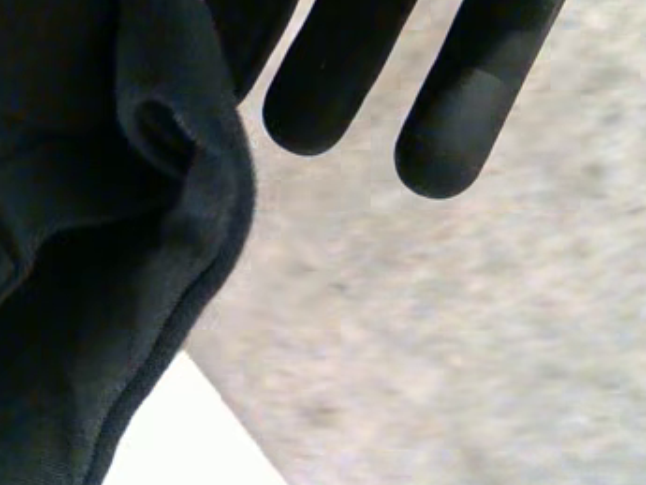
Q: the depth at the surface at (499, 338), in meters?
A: 0.687 m
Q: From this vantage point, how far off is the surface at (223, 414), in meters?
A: 0.729 m
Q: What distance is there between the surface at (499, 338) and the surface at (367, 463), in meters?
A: 0.168 m
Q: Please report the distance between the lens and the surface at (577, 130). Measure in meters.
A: 0.666 m
